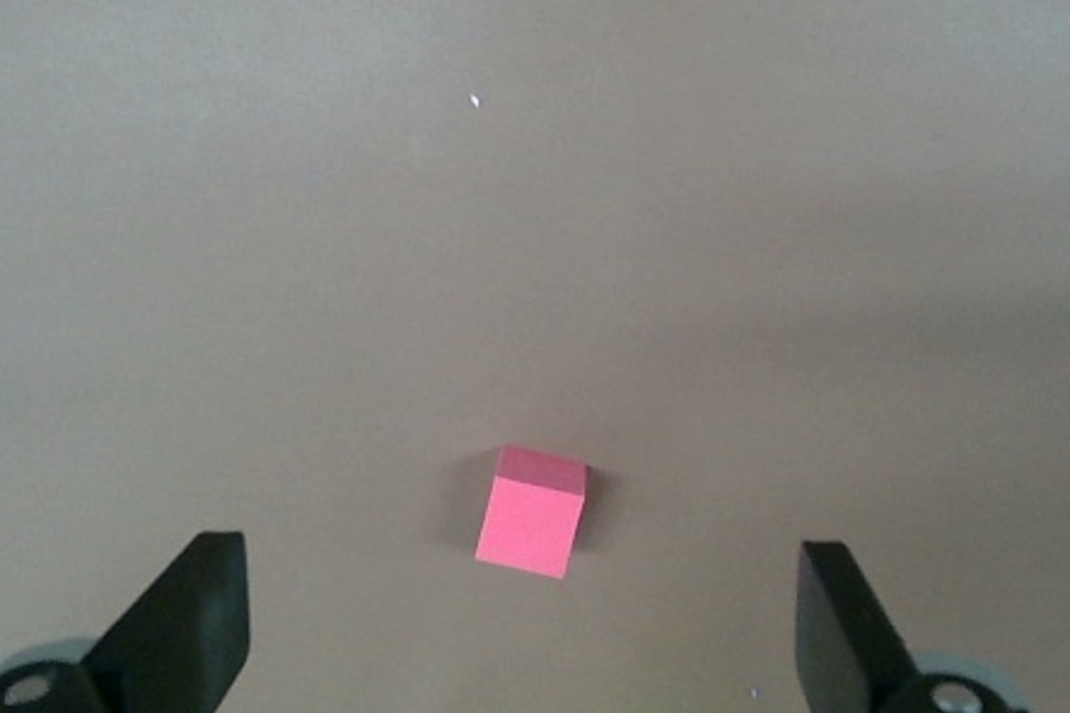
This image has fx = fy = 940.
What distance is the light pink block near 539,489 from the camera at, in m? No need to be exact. approx. 0.61 m
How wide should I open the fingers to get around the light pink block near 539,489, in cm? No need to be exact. approx. 6 cm
